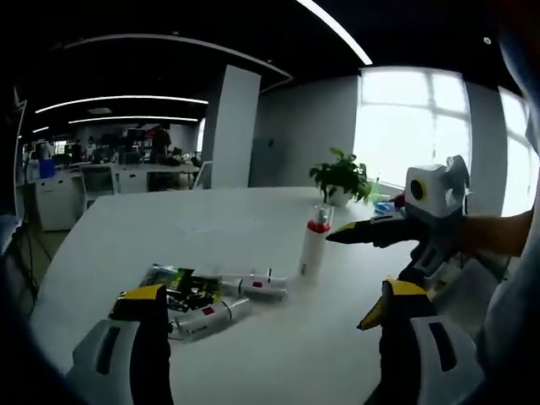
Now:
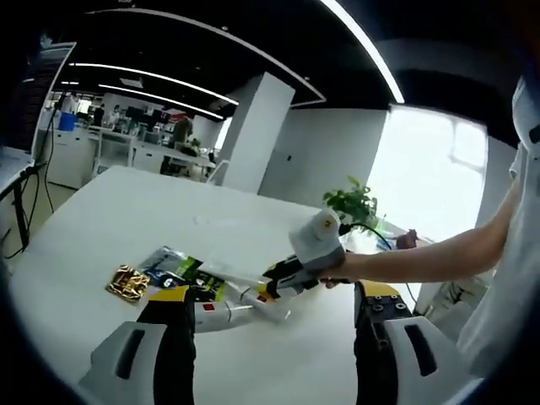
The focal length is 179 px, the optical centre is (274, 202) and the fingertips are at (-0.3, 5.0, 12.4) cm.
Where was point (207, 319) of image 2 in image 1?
[209, 323]
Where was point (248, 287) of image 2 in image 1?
[241, 278]
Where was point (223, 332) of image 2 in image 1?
[228, 330]
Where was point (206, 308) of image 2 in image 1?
[206, 313]
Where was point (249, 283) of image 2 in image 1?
[243, 276]
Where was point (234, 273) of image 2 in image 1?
[226, 271]
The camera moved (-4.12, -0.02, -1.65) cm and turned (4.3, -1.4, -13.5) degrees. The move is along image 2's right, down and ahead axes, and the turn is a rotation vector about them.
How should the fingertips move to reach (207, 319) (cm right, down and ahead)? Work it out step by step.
In image 1: (209, 323)
Lens distortion: too large to triangulate
Estimated depth ~ 19.9 cm
Right of the camera ~ -9.4 cm
Down from the camera ~ 16.4 cm
From the fingertips = (right, down, depth) - fingertips = (-9.4, 16.4, 19.9) - (-0.3, 5.0, 12.4) = (-9.1, 11.4, 7.5) cm
Between the fingers? no
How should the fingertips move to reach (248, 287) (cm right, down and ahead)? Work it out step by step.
In image 1: (241, 278)
Lens distortion: too large to triangulate
Estimated depth ~ 31.2 cm
Right of the camera ~ -4.9 cm
Down from the camera ~ 16.2 cm
From the fingertips = (right, down, depth) - fingertips = (-4.9, 16.2, 31.2) - (-0.3, 5.0, 12.4) = (-4.6, 11.2, 18.8) cm
Between the fingers? no
